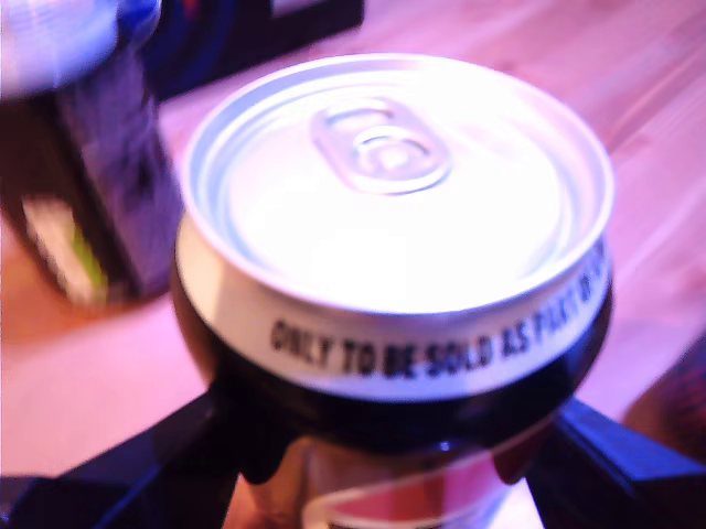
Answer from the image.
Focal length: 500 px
### Tell me the distance from the camera to the point at (235, 339). (in cm)
6.6 centimeters.

### which one is more distant the point at (675, 274) or the point at (102, 467)
The point at (675, 274).

### Find the distance between the point at (634, 248) and the camera. (in cm)
23.9 centimeters.

### How far into the scene is the point at (581, 495), counting from the camera, in cm?
9.1 centimeters.

### Tell me how far into the scene the point at (160, 43) sits, measured from the camera. (in cm)
29.5 centimeters.

